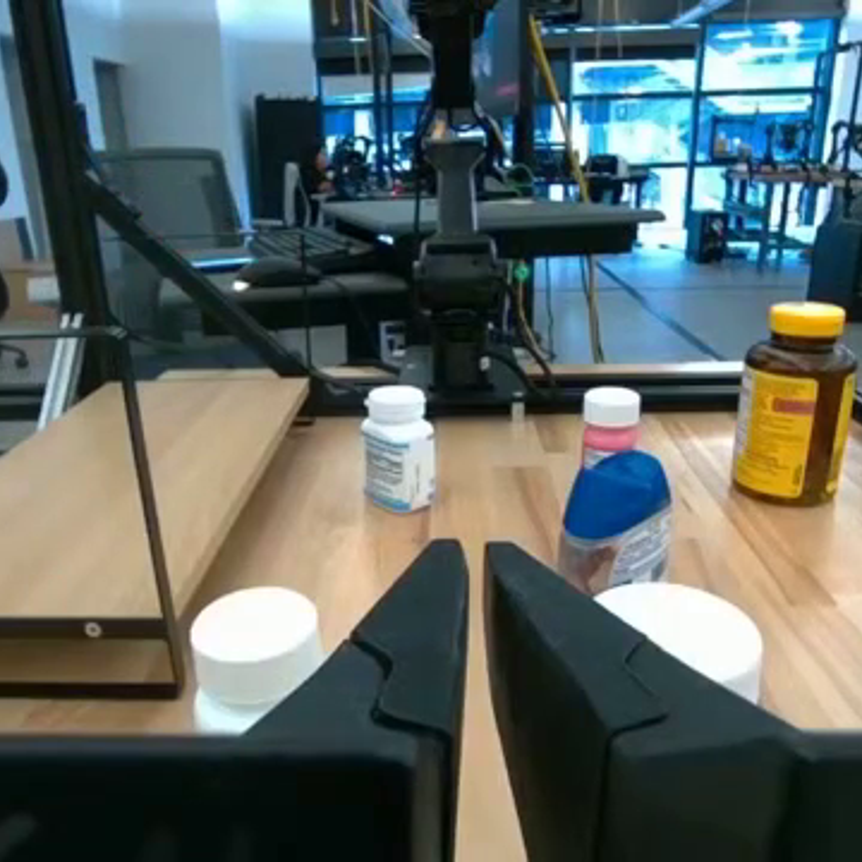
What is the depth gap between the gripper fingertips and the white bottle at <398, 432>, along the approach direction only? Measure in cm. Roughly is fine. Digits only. 41
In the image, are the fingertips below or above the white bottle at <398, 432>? below
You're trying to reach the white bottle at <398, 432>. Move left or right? left
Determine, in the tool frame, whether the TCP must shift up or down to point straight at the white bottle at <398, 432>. down
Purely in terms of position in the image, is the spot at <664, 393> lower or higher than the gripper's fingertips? higher
